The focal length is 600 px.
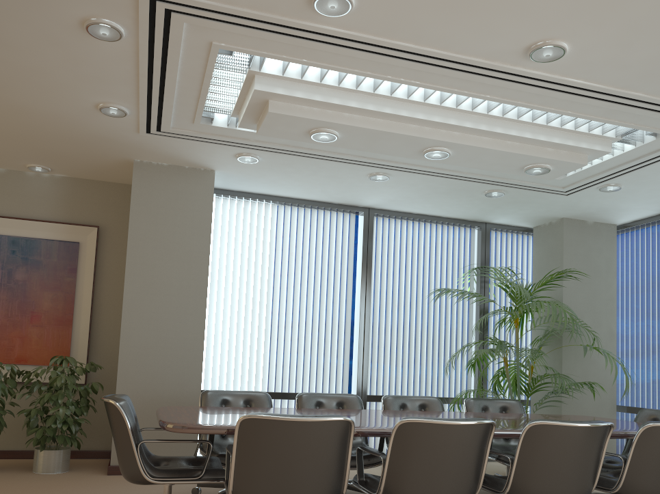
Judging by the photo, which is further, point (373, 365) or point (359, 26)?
point (373, 365)

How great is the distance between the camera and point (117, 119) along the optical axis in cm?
506

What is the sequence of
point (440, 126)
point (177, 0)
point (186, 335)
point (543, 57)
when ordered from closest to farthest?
point (177, 0) < point (543, 57) < point (440, 126) < point (186, 335)

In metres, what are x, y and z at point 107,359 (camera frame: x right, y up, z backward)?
(-2.43, -1.22, -6.48)

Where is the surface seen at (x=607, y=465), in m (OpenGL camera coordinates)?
(2.32, -1.82, -4.88)

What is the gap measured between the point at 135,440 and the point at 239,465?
84cm

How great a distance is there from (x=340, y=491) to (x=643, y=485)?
2.07 m

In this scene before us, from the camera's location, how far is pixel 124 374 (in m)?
5.64

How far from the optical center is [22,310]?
6.28 meters

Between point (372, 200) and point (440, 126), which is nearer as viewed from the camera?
point (440, 126)

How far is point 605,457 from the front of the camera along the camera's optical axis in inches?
204

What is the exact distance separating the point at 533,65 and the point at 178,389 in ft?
13.6

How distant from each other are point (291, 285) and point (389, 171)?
6.29ft

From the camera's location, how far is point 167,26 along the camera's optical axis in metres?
3.64

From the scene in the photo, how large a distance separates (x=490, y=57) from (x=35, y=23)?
2709mm

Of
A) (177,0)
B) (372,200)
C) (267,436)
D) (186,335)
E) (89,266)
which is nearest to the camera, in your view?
(267,436)

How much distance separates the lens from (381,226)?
7555 millimetres

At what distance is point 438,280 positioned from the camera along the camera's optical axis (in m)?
7.67

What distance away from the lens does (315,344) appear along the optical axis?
23.1 ft

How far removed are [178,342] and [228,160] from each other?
1.84 metres

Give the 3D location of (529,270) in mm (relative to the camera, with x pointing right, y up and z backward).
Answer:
(2670, -323, -8088)

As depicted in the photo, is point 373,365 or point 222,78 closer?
point 222,78

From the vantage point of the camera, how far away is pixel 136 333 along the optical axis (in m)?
5.74
